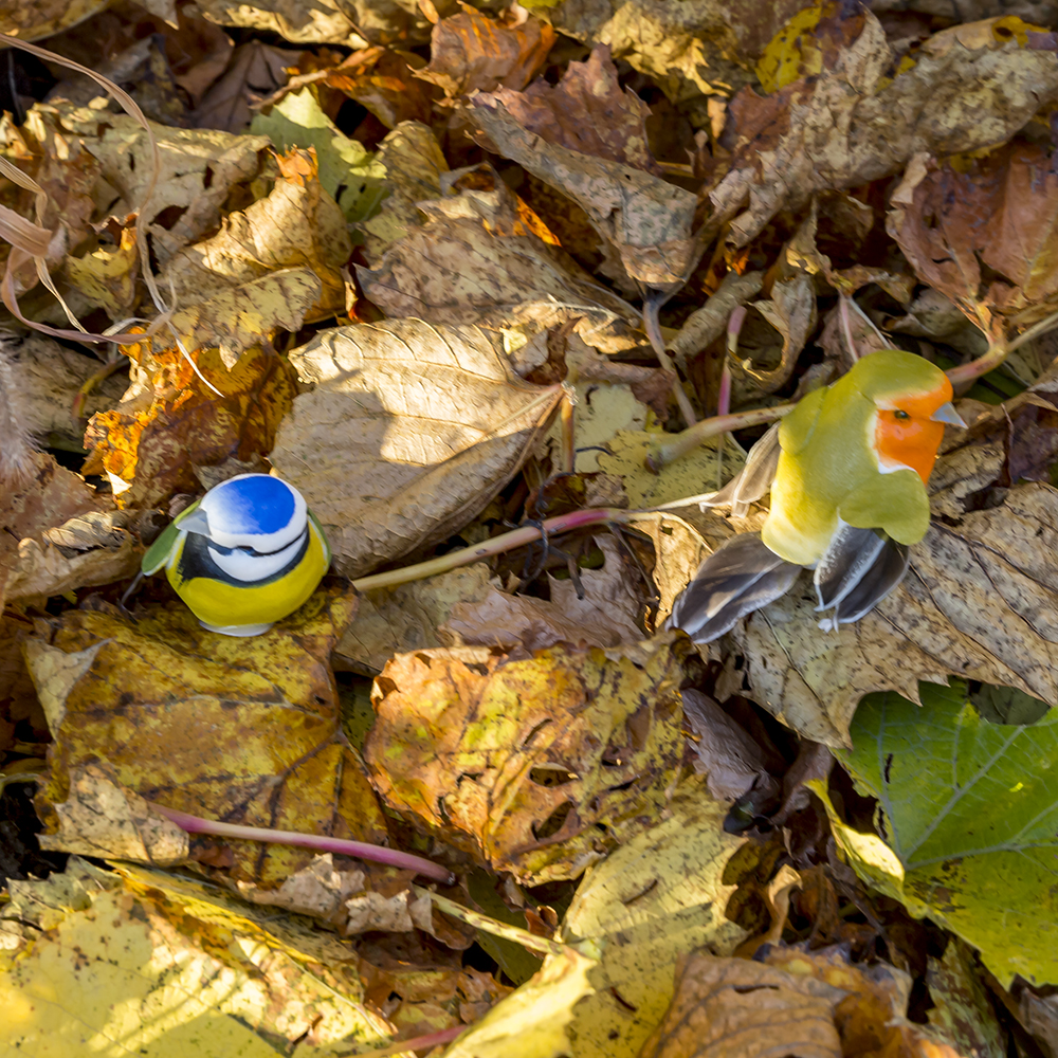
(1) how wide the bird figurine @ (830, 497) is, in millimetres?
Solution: ~49 mm
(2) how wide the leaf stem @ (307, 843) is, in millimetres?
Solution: ~3 mm
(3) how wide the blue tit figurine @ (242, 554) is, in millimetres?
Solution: ~40 mm
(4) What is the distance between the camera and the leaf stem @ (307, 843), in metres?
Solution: ~0.319 m
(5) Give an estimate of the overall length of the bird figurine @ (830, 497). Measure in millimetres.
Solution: ~91 mm
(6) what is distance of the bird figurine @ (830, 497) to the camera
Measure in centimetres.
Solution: ~32.4 cm
